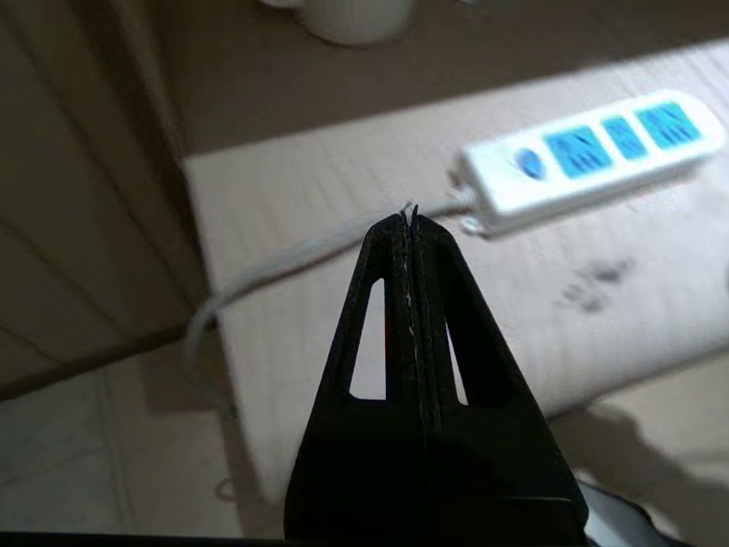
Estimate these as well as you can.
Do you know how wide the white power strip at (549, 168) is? The white power strip at (549, 168) is approximately 0.057 m in width.
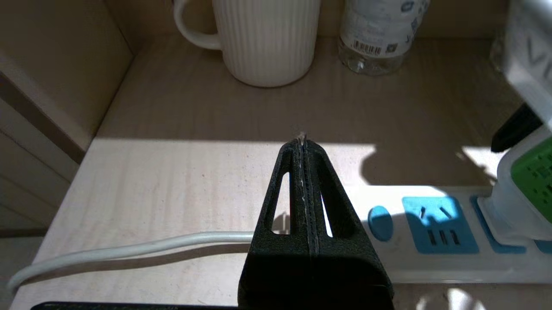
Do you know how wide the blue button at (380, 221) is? The blue button at (380, 221) is approximately 0.016 m in width.
